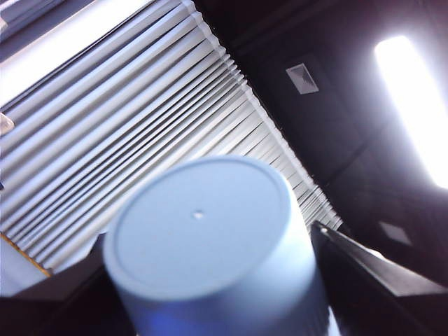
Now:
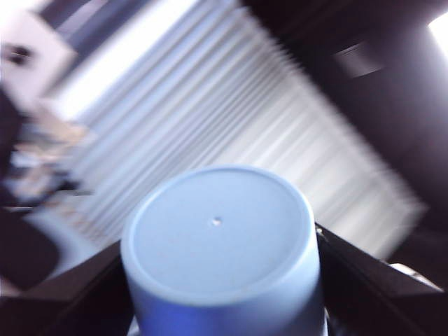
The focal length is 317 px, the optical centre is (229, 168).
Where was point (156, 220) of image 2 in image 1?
moved
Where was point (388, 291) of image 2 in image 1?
on the gripper
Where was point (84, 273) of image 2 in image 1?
on the gripper
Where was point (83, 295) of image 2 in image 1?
on the gripper
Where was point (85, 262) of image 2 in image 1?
on the gripper
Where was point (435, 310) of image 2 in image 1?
on the gripper
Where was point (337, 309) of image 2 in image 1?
on the gripper
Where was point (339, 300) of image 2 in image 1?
on the gripper
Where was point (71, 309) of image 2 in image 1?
on the gripper
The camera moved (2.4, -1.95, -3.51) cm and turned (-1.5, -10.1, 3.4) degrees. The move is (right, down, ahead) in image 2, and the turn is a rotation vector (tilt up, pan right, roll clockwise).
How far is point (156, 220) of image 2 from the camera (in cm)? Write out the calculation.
In image 1: it moved, so can't triangulate
Estimated depth ≈ 9.8 cm
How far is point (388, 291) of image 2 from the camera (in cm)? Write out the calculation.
In image 1: it moves with the camera, so can't triangulate
Estimated depth ≈ 7.9 cm
